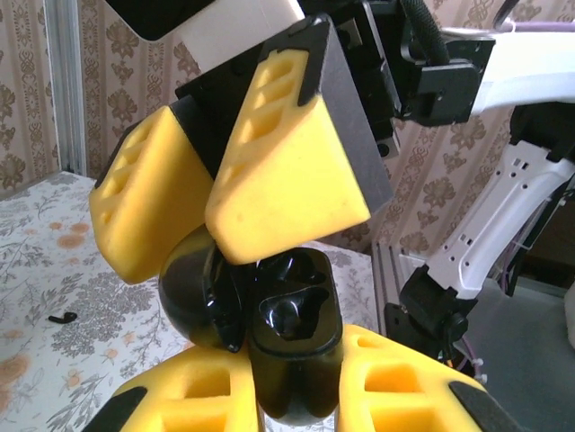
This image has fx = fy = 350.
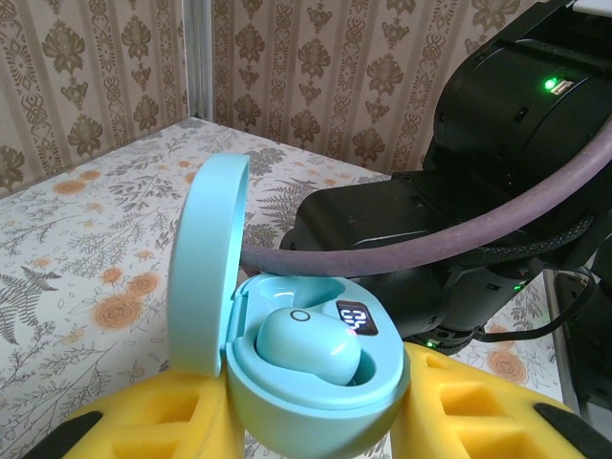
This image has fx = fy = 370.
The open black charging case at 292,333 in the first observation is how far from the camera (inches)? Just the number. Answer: 3.1
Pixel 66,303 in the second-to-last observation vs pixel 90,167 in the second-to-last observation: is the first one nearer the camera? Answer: Yes
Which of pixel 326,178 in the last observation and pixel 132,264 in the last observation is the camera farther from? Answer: pixel 326,178 in the last observation
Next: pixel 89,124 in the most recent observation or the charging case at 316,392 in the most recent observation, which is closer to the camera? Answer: charging case at 316,392 in the most recent observation
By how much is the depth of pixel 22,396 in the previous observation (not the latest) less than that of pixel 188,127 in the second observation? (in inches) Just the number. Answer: 15.8
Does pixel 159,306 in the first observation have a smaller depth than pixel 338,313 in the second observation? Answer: No
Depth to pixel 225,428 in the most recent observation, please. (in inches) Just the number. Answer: 2.6
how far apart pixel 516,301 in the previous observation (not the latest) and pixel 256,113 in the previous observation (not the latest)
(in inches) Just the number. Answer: 32.6
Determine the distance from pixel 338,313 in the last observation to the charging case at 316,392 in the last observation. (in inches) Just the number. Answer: 1.1
